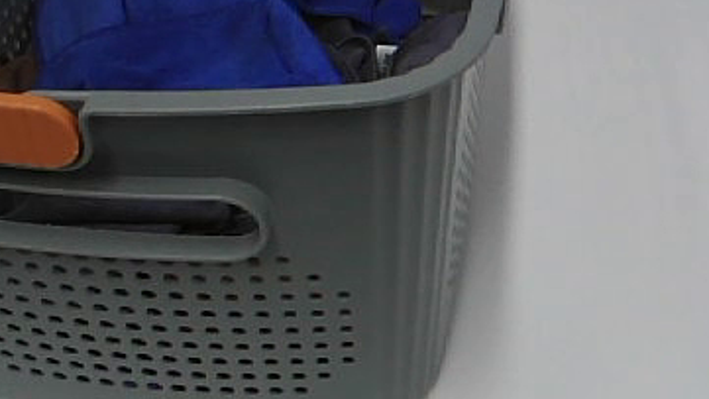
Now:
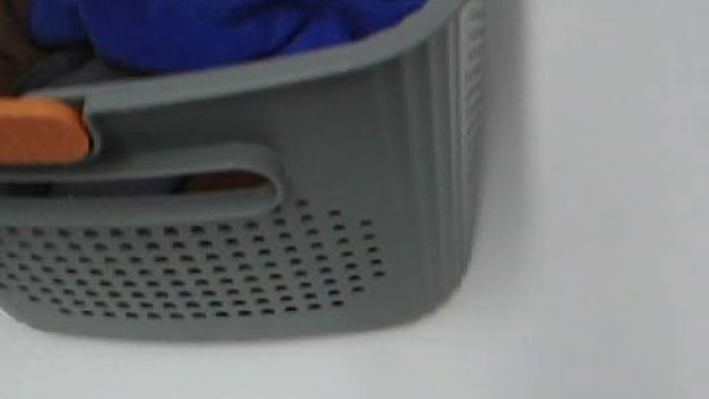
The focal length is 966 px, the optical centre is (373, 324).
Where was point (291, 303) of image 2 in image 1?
[253, 383]
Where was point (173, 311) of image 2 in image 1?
[128, 378]
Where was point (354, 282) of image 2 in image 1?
[321, 365]
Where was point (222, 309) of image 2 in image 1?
[180, 381]
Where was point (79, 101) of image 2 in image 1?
[77, 103]
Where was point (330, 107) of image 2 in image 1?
[327, 146]
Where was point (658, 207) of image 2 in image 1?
[630, 348]
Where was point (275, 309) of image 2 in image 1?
[235, 388]
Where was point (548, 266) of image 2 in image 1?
[517, 390]
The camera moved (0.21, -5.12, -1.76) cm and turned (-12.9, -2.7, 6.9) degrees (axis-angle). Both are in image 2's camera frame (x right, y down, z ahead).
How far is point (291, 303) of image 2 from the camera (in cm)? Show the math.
Match in image 1: (253, 383)
Lens distortion: small
With the camera's turn undone = (253, 383) rotated by (12.9, 2.7, -6.9) degrees = (293, 176)
Shift in y = 176 - 303 = -127 px
Pixels from centre = 176 - 324 = -148 px
Depth = (focal length * move down - pixels from centre * move ahead) / shift = (966 * (-5.12) - (-148) * (-1.76)) / (-127) = (-4945.92 - 260.48) / (-127) = -5206.4 / (-127) = 41.0 cm
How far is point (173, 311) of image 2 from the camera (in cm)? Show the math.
Match in image 1: (128, 378)
Lens distortion: small
With the camera's turn undone = (128, 378) rotated by (12.9, 2.7, -6.9) degrees = (169, 187)
Shift in y = 187 - 311 = -124 px
Pixels from centre = 187 - 324 = -137 px
Depth = (focal length * move down - pixels from centre * move ahead) / shift = (966 * (-5.12) - (-137) * (-1.76)) / (-124) = (-4945.92 - 241.12) / (-124) = -5187.04 / (-124) = 41.8 cm
